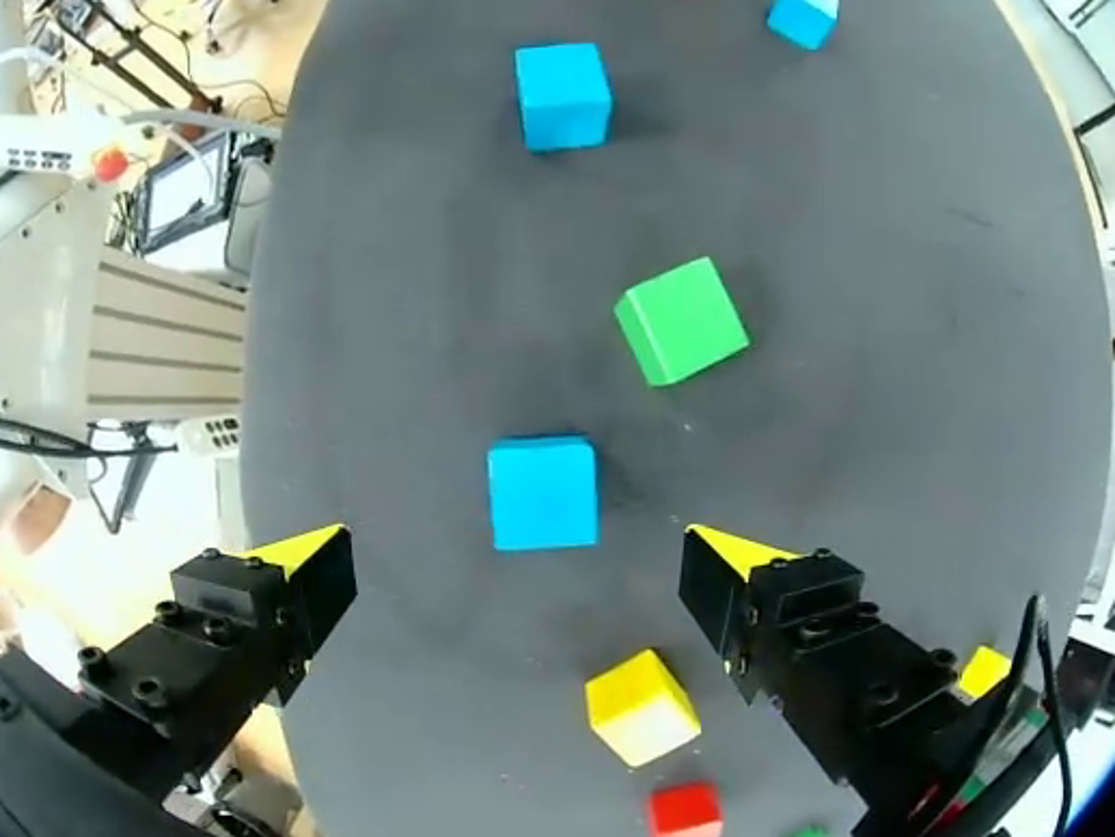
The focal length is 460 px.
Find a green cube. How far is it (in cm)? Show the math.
Location: (680, 322)
Edges: (659, 277), (702, 369)
Size in the image = sqrt((702 - 659)^2 + (369 - 277)^2) = 102 px
True size: about 2.9 cm
Depth = focal length * true size / size in the image = 460 * 2.9 / 102 = 13.1 cm
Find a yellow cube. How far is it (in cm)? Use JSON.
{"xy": [641, 712], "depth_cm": 11.8}
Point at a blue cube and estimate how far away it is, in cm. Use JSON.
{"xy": [559, 80], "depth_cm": 13.2}
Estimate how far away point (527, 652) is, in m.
0.151
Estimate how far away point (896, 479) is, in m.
0.147
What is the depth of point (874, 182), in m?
0.153
